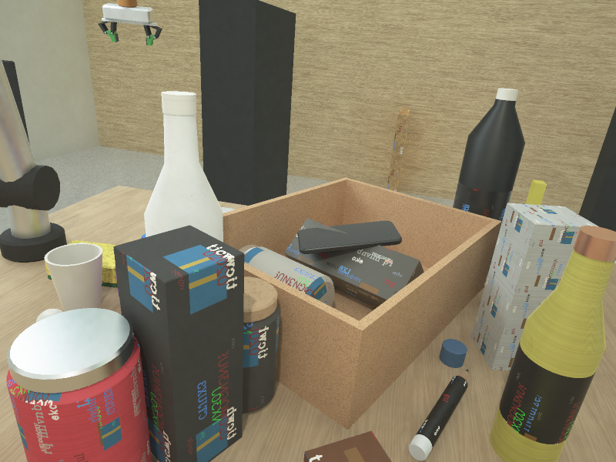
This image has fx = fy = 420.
- Give me the depth of the box at (186, 339). Give it in cm. Format: JSON
- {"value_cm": 31.0}
- Relative to the camera, is the bottle at (491, 160) nearer than the cup at (78, 277)? Format: JSON
- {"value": false}
- Depth to the spot at (542, 387), please. Give it in cm. Format: JSON
- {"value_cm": 35.8}
- does the spot at (359, 259) sit closer to the lens than the spot at (145, 281) does
Format: JSON
- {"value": false}
- camera to the spot at (112, 284) distance pls
Give it in cm. Format: JSON
- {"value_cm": 62.8}
- Depth check: which is nearer the camera, the spot at (73, 335) or the spot at (334, 199)? Format: JSON
- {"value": "spot at (73, 335)"}
